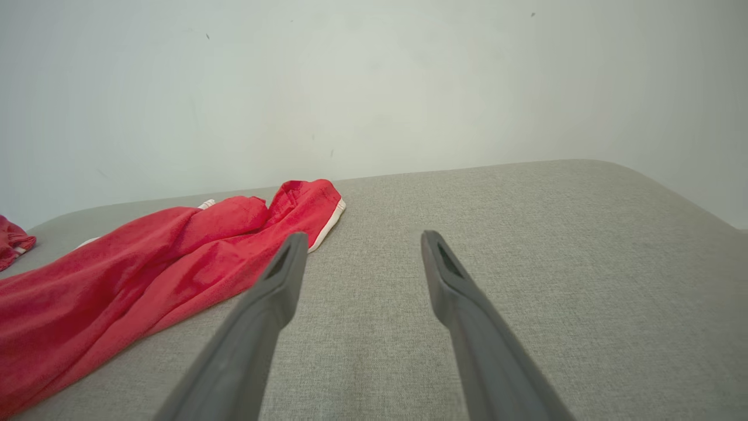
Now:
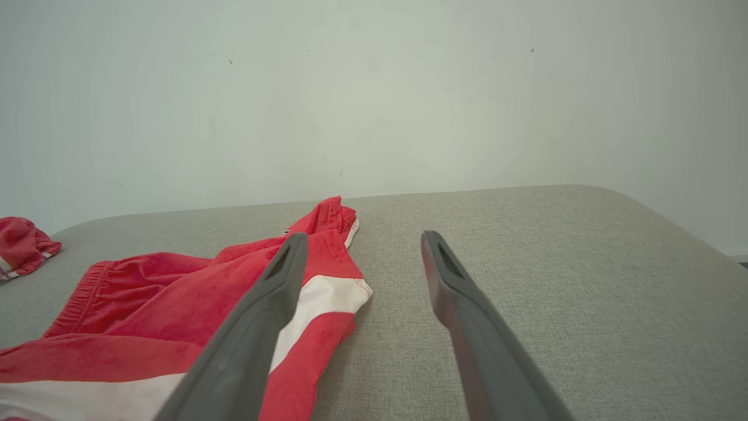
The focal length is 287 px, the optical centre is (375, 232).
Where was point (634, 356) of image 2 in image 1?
[651, 342]
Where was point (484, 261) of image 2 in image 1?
[485, 242]
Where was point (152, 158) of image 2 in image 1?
[131, 144]
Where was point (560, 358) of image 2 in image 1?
[571, 346]
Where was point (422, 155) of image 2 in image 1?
[416, 133]
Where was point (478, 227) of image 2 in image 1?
[477, 206]
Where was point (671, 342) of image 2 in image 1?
[691, 326]
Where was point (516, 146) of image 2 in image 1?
[515, 120]
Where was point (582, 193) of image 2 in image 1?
[585, 168]
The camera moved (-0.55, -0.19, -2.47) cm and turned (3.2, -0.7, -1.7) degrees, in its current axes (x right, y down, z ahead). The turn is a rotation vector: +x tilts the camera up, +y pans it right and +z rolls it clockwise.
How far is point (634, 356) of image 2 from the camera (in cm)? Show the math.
Same point in image 1: (651, 342)
Lens distortion: too large to triangulate
Depth ≈ 19.2 cm
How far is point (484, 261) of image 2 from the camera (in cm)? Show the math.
Same point in image 1: (485, 242)
Lens distortion: small
With the camera's turn undone = (485, 242) rotated by (-3.2, 0.7, 1.7) degrees = (489, 262)
Shift in x = 489 - 484 = 5 px, too small to triangulate
Depth ≈ 29.1 cm
